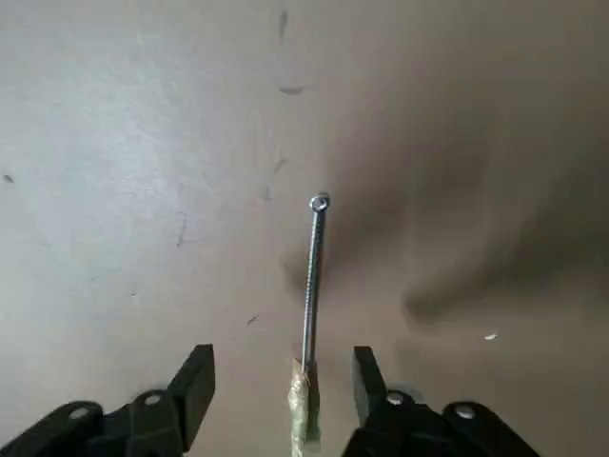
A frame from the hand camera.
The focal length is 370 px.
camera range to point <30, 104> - 146 mm
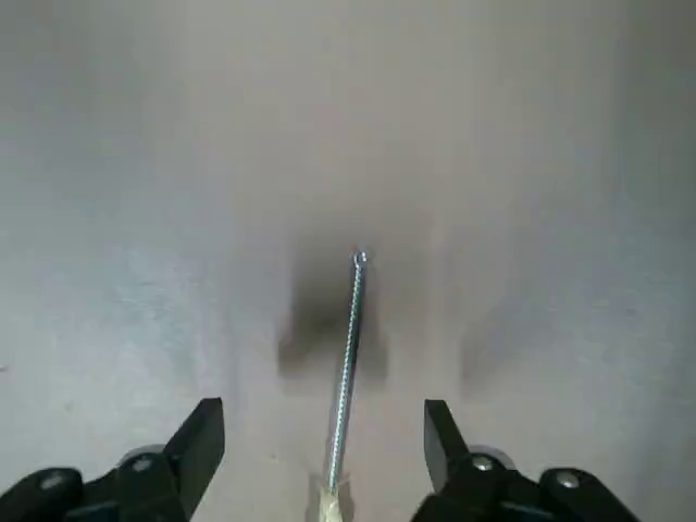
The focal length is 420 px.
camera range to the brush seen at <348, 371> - 177 mm
